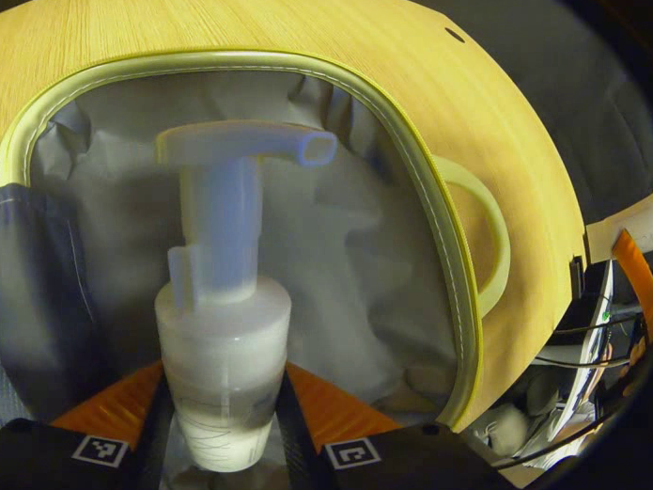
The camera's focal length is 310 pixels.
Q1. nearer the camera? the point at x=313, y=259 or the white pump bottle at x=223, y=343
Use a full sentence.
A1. Between the white pump bottle at x=223, y=343 and the point at x=313, y=259, the nearer to the camera turns out to be the white pump bottle at x=223, y=343.

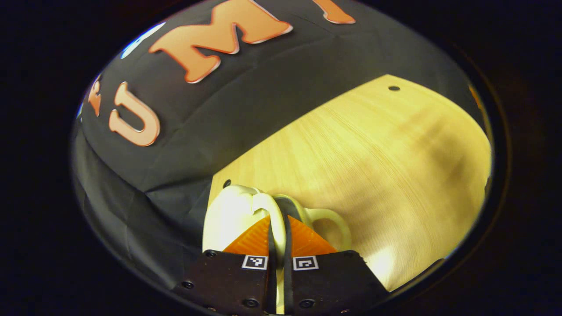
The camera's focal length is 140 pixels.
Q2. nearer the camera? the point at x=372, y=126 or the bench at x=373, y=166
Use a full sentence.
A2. Between the bench at x=373, y=166 and the point at x=372, y=126, the nearer to the camera turns out to be the bench at x=373, y=166.

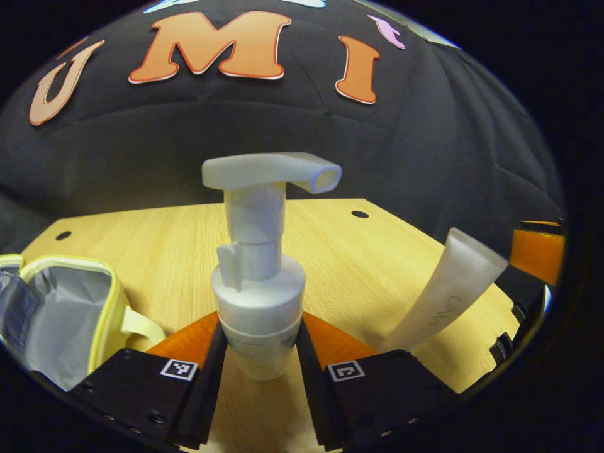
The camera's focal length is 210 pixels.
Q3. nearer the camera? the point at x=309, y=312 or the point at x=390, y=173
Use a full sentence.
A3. Between the point at x=390, y=173 and the point at x=309, y=312, the nearer to the camera turns out to be the point at x=309, y=312.

